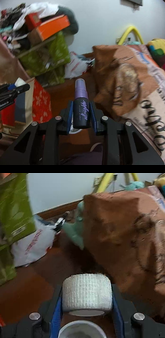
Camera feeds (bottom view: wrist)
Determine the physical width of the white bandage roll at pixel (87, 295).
3.5 cm
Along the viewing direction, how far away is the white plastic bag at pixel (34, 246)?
81.1 cm
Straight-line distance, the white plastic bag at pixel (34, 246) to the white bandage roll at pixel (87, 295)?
78.4 cm
